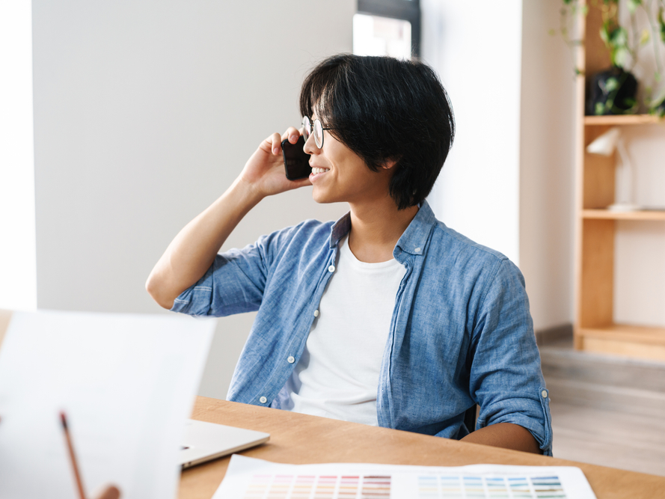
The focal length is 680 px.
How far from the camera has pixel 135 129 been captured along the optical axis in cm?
211

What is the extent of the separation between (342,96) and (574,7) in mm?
2596

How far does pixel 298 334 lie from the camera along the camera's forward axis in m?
1.24

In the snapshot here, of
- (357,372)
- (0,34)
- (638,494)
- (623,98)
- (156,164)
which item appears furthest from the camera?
(623,98)

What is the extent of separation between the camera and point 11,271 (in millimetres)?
1907

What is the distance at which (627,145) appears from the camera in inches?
140

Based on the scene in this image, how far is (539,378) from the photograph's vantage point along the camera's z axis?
1.06 m

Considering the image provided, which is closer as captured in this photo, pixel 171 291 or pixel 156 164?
pixel 171 291

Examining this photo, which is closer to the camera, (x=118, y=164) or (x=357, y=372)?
(x=357, y=372)

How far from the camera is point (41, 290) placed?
1889 millimetres

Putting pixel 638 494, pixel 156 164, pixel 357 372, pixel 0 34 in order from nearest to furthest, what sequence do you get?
pixel 638 494 → pixel 357 372 → pixel 0 34 → pixel 156 164

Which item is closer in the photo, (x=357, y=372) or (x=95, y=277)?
(x=357, y=372)

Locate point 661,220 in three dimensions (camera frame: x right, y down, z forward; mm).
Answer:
(1735, -154, 3545)

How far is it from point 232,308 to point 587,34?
110 inches

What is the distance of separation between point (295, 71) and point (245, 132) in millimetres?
350

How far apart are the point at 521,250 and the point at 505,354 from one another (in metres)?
2.50

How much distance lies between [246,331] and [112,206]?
2.38ft

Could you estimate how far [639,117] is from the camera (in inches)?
127

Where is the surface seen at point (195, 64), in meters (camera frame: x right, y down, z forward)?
(-0.46, -0.62, 2.27)

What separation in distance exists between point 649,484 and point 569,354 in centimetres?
284

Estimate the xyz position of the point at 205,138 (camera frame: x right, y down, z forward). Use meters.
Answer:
(-0.44, -0.38, 2.33)

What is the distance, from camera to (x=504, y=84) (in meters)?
3.41

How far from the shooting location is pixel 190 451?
750 millimetres
